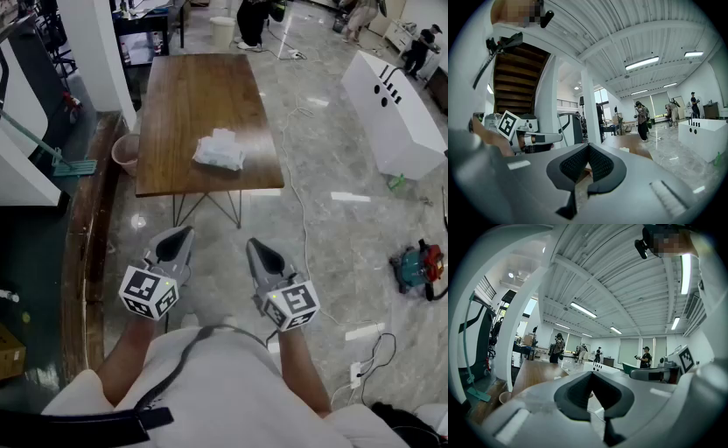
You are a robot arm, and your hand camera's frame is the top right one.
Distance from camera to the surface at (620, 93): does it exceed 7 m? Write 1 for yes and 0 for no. 0
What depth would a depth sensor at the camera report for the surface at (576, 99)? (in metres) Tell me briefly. 8.57 m.
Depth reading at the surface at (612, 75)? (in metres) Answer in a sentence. The depth is 2.60 m.
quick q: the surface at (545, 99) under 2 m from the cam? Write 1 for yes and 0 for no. 1
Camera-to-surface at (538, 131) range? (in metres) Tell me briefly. Maybe 1.33 m.
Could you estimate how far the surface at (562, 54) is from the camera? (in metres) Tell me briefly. 1.19 m or so.
